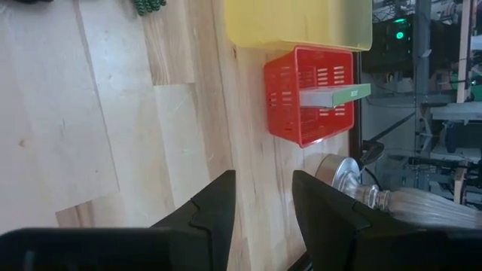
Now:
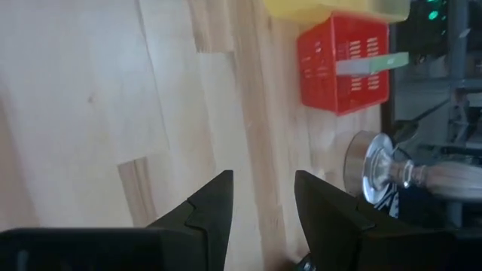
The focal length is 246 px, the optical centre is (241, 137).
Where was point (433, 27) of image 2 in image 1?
[399, 47]
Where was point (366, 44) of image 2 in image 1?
[333, 72]
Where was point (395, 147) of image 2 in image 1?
[361, 169]
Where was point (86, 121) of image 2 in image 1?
[16, 168]
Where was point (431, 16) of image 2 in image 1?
[398, 36]
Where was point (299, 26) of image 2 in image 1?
[265, 55]
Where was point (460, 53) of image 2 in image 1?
[423, 71]
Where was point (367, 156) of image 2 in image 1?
[335, 179]
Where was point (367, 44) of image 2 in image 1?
[334, 71]
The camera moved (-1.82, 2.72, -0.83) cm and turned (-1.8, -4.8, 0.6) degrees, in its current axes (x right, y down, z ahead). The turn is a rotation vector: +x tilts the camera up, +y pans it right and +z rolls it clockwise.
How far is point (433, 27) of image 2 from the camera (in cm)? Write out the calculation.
Match in image 1: (399, 47)
Lens distortion: small
Without the rotation = (399, 47) rotated by (1.8, 4.8, -0.6) degrees = (431, 30)
Disparity in y = 30 - 27 = 3 px, too small to triangulate
Estimated depth ≈ 222.9 cm
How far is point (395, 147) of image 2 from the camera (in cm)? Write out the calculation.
Match in image 1: (361, 169)
Lens distortion: small
Without the rotation = (361, 169) rotated by (1.8, 4.8, -0.6) degrees = (387, 161)
Disparity in y = 161 - 147 = 14 px
Pixels from centre = 161 - 137 = 24 px
Depth = (focal length × move down - pixels from centre × move ahead) / disparity = (246 × 2.72 - 24 × (-0.83)) / 14 = (669.12 - (-19.92)) / 14 = 689.04 / 14 = 49.2 cm
